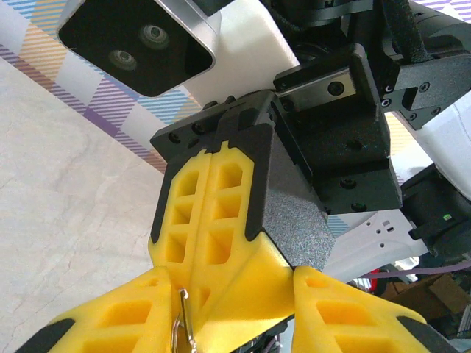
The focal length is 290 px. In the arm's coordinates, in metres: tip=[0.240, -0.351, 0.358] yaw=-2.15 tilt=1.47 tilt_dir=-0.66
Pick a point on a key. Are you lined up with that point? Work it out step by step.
Key: pixel (186, 322)
Going straight down, the gripper lands at: (233, 286)
Error right in the picture ≈ -0.012 m
Error up in the picture ≈ -0.014 m
Picture right, in the arm's axes = (cos(yaw), sin(yaw)) = (cos(-2.15), sin(-2.15)) = (-0.547, -0.837)
Picture up, in the arm's axes = (-sin(yaw), cos(yaw)) = (0.837, -0.547)
Move = error right * picture right + error up * picture up = -0.012 * (-0.547, -0.837) + (-0.014) * (0.837, -0.547) = (-0.005, 0.018) m
Goal = tip + move = (0.240, -0.351) + (-0.005, 0.018) = (0.235, -0.333) m
Distance to move = sqrt((-0.005)^2 + 0.018^2) = 0.019 m
Lined up (within 0.02 m)? 0.019 < 0.02, so yes
